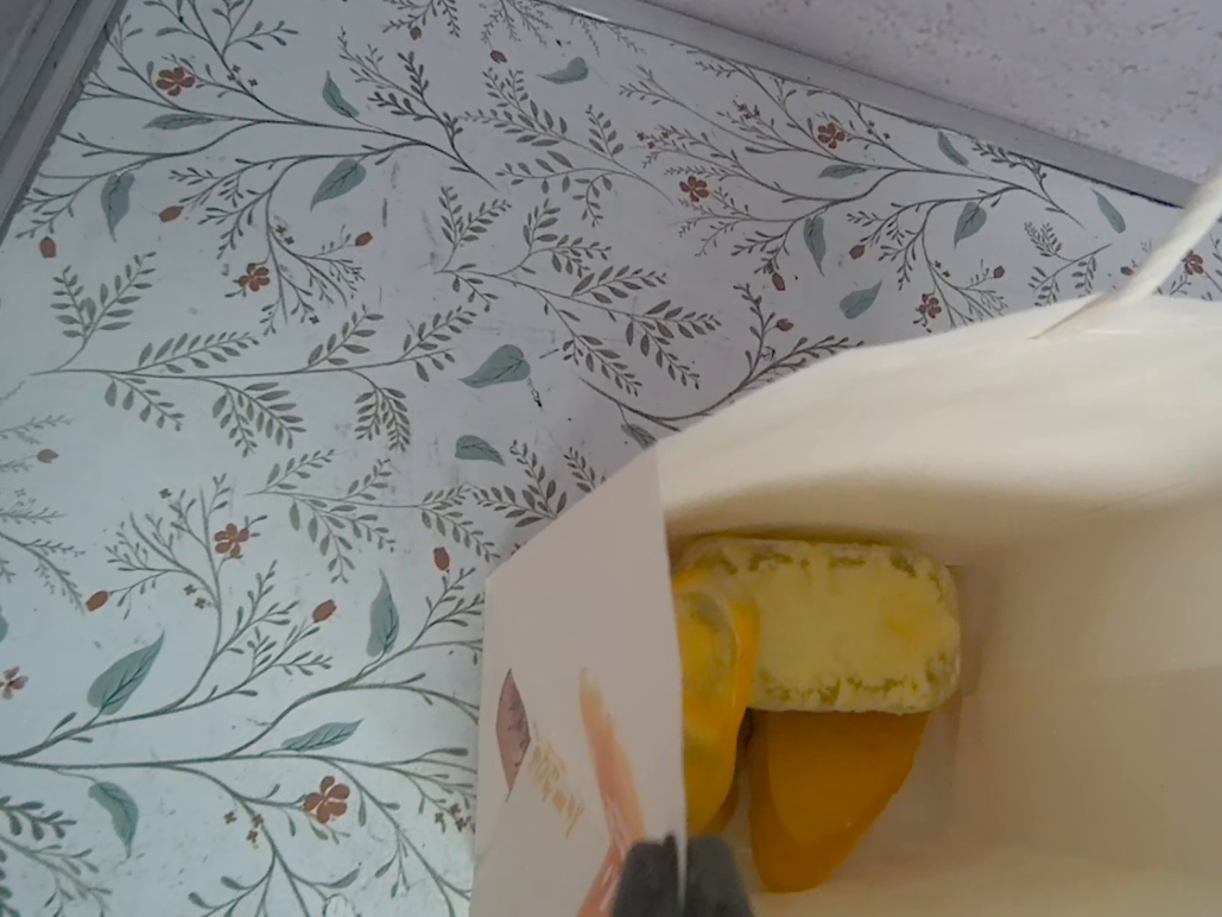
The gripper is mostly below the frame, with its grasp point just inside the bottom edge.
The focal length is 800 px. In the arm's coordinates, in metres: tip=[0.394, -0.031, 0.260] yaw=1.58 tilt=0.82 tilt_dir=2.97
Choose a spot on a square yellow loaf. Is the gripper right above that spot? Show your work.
Square yellow loaf: pixel (860, 605)
Spot straight below the gripper: (554, 775)
Error right in the image ~ 0.082 m
Error up in the image ~ 0.049 m
Image right, in the arm's axes = (cos(yaw), sin(yaw)) = (cos(1.58), sin(1.58)) = (-0.009, 1.000)
Image up, in the arm's axes = (-sin(yaw), cos(yaw)) = (-1.000, -0.009)
Move = error right * image right + error up * image up = 0.082 * (-0.009, 1.000) + 0.049 * (-1.000, -0.009) = (-0.050, 0.082) m
Target = tip + move = (0.394, -0.031) + (-0.050, 0.082) = (0.344, 0.051) m
Distance to move = sqrt((-0.050)**2 + 0.082**2) = 0.096 m
Lined up (within 0.02 m)? 0.096 >= 0.02, so no
